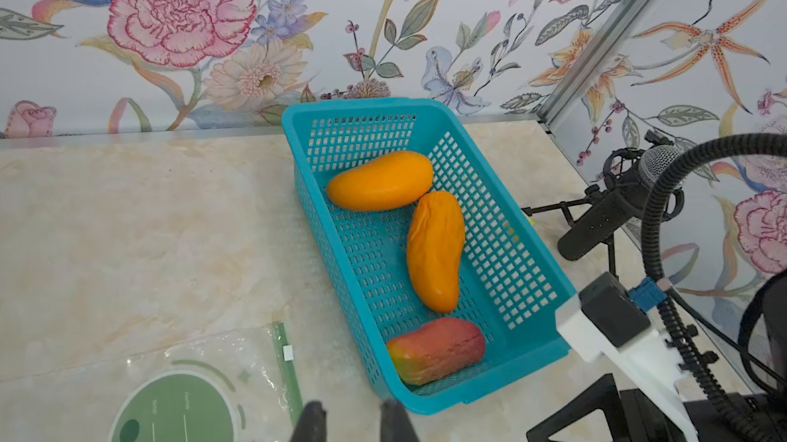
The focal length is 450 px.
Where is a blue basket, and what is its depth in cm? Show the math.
Location: (514, 286)
Opposite edges: (382, 99), (493, 391)
Span in the image = √((493 - 382)² + (391 - 99)²) = 312 px
Real span ≈ 35.0 cm
Distance = focal length · real span / span in the image = 450 · 35.0 / 312 = 50.5 cm
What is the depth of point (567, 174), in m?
0.833
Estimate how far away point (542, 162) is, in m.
0.832
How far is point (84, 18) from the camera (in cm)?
45.7
